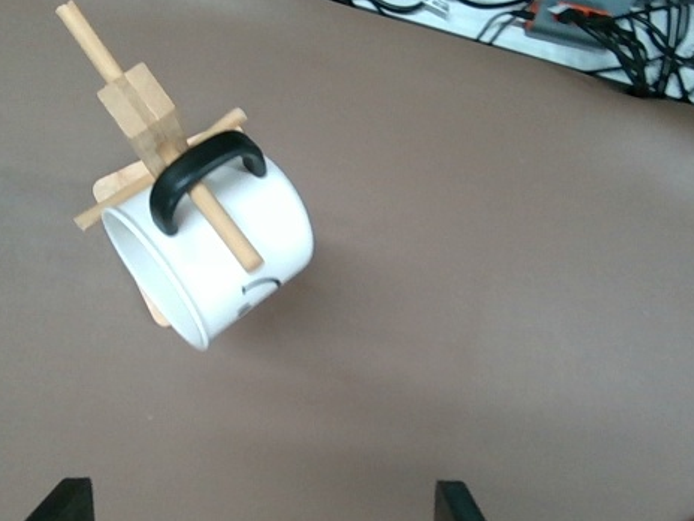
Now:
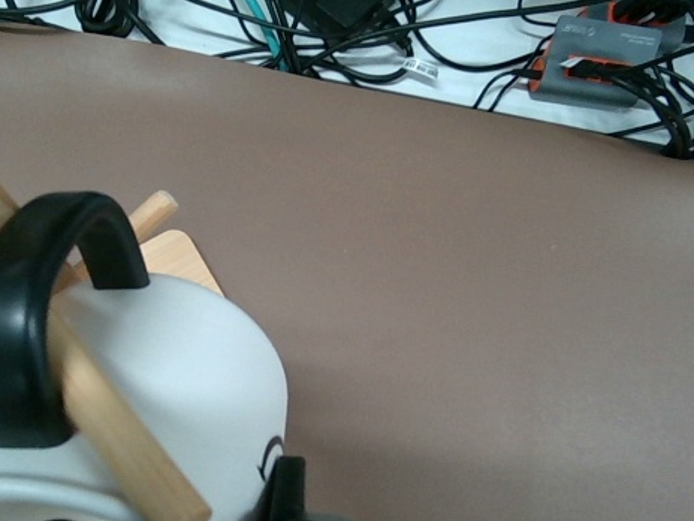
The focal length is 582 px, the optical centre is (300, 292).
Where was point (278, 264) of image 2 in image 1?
[307, 155]
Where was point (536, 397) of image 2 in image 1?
[490, 273]
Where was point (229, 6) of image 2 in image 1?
out of view
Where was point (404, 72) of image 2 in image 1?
[422, 5]
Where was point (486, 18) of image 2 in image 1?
out of view
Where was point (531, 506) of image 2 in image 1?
[474, 349]
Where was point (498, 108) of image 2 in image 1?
[497, 42]
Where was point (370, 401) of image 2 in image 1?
[366, 263]
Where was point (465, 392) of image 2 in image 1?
[437, 264]
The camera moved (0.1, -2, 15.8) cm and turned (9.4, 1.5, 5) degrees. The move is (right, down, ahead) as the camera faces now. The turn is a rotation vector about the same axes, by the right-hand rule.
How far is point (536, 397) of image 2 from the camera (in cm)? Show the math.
Match in image 1: (490, 273)
Lens distortion: small
Corrected for the turn = (490, 273) rotated by (-9.4, -1.5, -5) degrees = (476, 353)
Disparity in x = 476 - 536 = -60 px
Pixels from centre = 476 - 300 = 176 px
Depth = (focal length × move right - pixels from centre × move ahead) / disparity = (582 × 0.1 - 176 × 15.8) / (-60) = (58.2 - 2780.8) / (-60) = -2722.6 / (-60) = 45.4 cm
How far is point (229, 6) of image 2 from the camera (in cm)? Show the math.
Match in image 1: out of view, so can't triangulate
Estimated depth ≈ 50.9 cm
